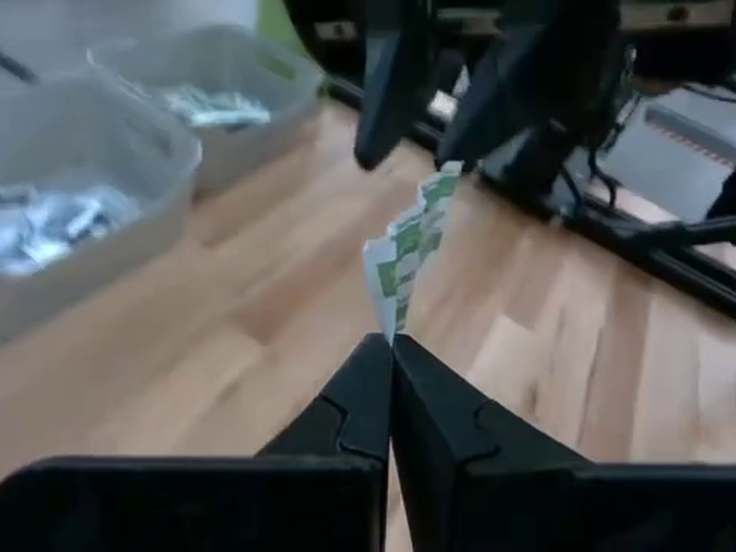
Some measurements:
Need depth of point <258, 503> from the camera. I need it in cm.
3.4 cm
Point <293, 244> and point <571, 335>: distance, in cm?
26.8 cm
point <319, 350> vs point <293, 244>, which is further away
point <293, 244>
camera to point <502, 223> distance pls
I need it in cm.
57.2 cm
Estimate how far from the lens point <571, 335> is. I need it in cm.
46.8 cm
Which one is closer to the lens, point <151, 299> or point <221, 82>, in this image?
point <151, 299>
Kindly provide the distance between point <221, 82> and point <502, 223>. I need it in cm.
36.0 cm
